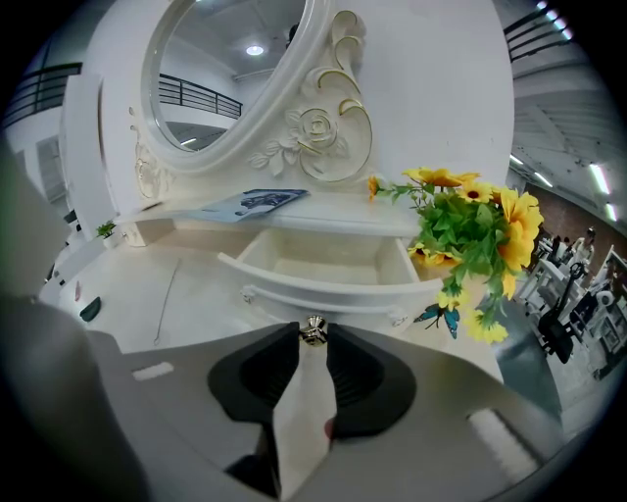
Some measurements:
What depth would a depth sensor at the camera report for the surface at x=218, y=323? Around 143 millimetres.
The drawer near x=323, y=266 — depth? 196 millimetres from the camera.
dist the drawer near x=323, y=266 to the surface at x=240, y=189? roughly 221 millimetres
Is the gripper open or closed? Nearly closed, around a shiny knob
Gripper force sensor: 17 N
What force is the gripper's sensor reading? The gripper's force sensor reads 17 N.
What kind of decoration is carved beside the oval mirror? A rose with leaves and scrolls
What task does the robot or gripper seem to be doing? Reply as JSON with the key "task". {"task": "opening or closing a drawer"}
